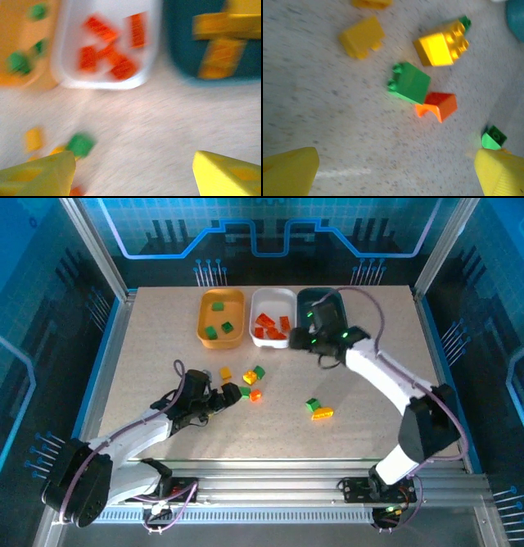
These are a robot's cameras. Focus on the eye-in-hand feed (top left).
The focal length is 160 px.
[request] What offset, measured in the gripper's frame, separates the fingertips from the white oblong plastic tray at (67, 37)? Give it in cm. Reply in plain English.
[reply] 11.6 centimeters left, 4.7 centimeters up and 23.4 centimeters forward to reach the white oblong plastic tray at (67, 37).
